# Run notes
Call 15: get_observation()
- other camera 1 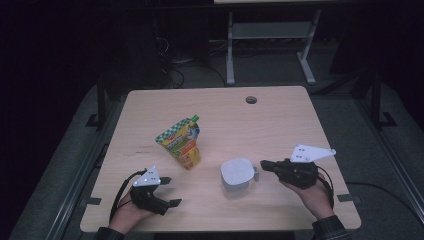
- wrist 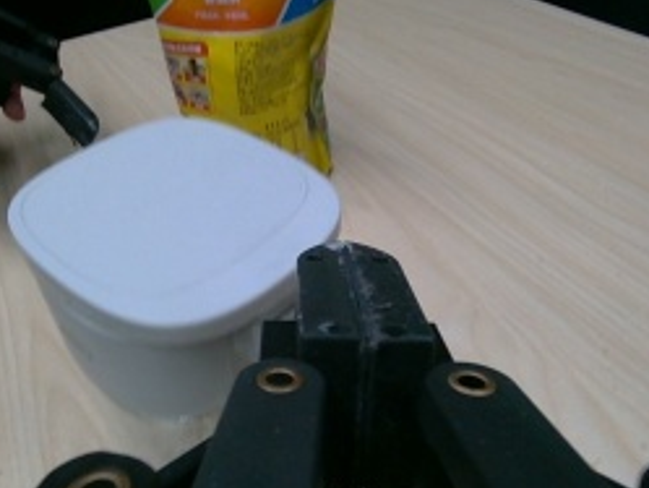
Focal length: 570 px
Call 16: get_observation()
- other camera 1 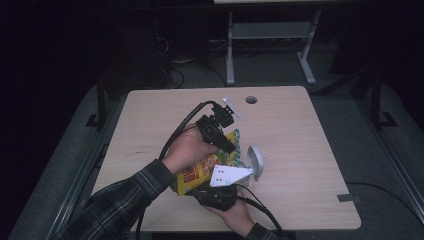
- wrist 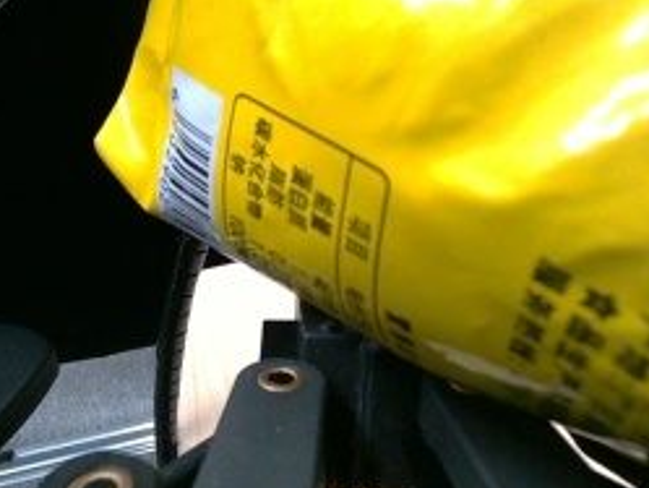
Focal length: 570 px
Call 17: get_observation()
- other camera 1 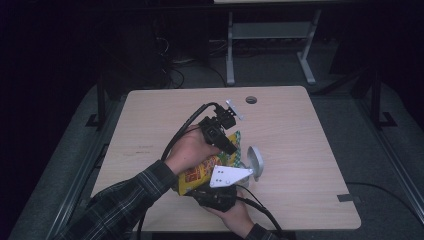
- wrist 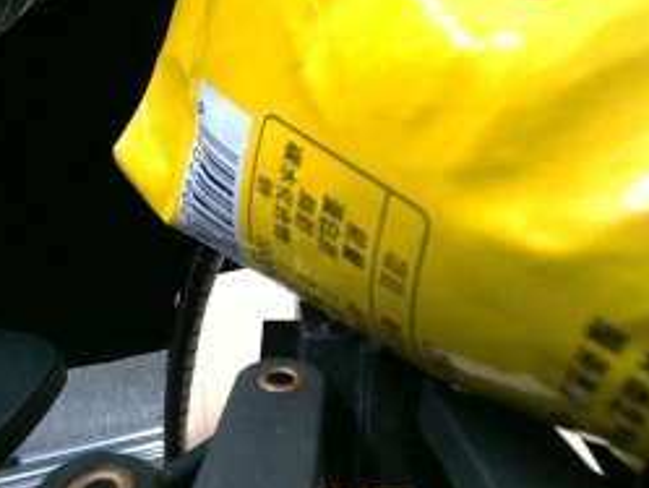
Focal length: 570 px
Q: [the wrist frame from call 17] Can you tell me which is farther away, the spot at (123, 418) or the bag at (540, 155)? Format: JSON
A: {"value": "spot at (123, 418)"}
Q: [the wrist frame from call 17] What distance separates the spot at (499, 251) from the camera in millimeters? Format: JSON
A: {"value_mm": 71}
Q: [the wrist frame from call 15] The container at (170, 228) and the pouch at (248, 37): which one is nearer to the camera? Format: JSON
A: {"value": "container"}
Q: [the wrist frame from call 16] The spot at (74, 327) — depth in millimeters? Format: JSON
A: {"value_mm": 1082}
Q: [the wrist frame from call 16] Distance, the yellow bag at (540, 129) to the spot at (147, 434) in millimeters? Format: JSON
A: {"value_mm": 1265}
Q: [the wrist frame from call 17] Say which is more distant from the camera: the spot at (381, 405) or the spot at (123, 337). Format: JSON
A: {"value": "spot at (123, 337)"}
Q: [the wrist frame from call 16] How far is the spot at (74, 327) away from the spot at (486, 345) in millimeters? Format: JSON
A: {"value_mm": 1150}
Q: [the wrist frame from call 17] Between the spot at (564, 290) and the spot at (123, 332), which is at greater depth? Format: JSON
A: {"value": "spot at (123, 332)"}
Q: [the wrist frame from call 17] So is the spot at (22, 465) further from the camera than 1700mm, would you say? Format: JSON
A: {"value": false}
